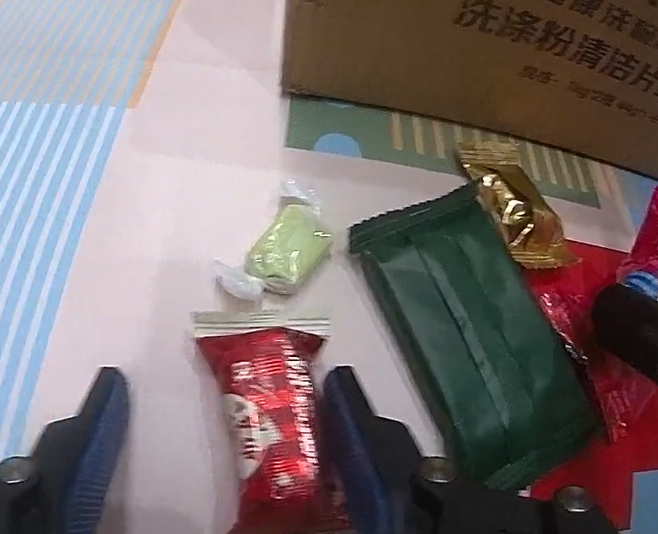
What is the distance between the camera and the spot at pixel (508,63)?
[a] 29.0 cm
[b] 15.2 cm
b
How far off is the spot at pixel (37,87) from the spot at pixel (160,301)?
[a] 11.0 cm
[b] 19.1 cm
a
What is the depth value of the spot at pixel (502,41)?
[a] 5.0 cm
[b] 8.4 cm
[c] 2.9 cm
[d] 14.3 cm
d
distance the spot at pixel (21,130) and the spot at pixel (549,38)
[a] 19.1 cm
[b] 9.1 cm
a
